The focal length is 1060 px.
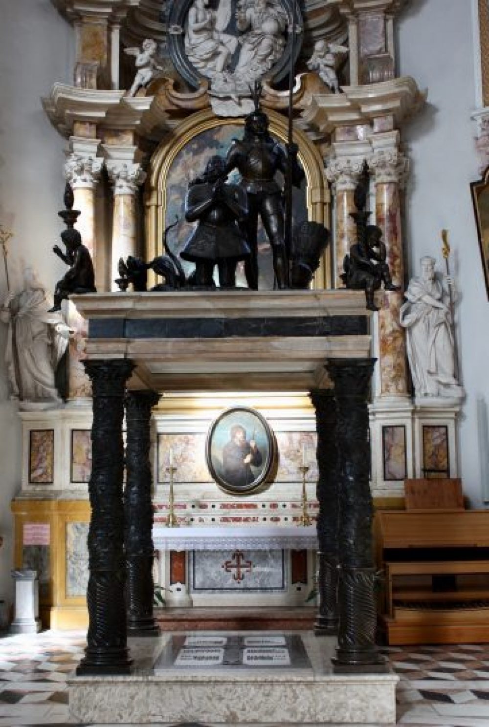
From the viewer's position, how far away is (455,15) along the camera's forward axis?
1536 centimetres

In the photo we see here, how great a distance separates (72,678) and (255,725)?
1519mm

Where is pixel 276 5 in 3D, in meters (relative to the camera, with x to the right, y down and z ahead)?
(0.48, -5.41, 15.95)

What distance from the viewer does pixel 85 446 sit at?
1448 centimetres

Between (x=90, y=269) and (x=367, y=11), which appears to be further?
(x=367, y=11)

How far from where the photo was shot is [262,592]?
559 inches

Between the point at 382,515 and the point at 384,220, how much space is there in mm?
4243

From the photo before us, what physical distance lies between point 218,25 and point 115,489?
9.54m

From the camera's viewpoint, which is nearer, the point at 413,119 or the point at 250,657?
the point at 250,657

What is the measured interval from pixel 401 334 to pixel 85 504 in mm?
4871

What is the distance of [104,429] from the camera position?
8.90 m

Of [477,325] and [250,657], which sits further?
[477,325]

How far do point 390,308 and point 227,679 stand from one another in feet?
23.6

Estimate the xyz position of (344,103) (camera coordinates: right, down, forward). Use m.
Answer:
(1.43, -3.69, 15.02)

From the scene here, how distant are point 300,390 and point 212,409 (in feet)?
12.6

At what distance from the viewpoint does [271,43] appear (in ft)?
51.9

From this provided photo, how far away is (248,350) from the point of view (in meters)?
8.87

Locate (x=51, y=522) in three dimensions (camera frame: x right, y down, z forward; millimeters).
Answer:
(-2593, 2127, 14180)

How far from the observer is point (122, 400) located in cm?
902

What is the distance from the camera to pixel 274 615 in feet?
42.2

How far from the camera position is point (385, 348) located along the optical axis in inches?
571
